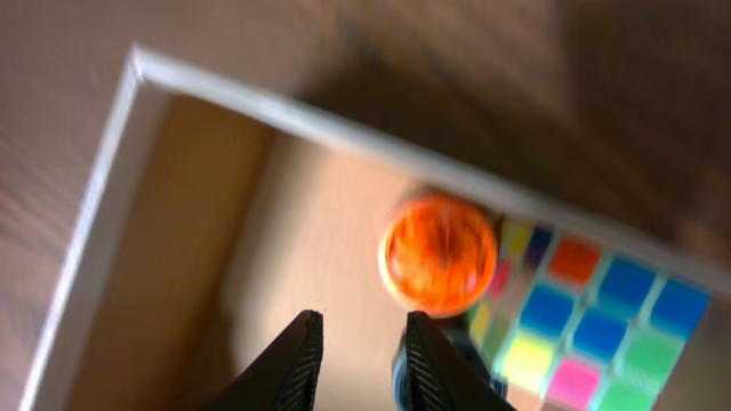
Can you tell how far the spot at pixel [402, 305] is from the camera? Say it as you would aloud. nineteen centimetres
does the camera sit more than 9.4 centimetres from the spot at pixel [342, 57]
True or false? true
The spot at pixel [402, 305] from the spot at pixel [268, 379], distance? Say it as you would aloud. thirteen centimetres
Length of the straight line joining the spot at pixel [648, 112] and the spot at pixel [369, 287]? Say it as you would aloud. sixteen centimetres
